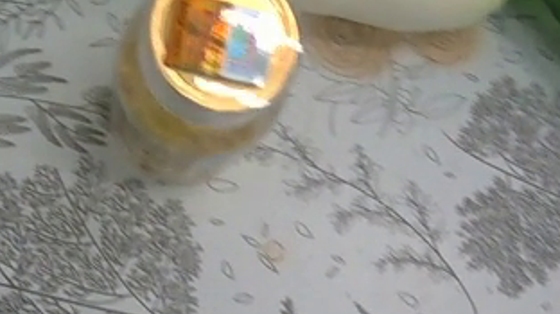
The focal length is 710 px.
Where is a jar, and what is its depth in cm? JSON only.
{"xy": [209, 56], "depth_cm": 16.7}
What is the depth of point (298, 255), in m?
0.271
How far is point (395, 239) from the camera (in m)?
0.280
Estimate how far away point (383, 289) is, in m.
0.279
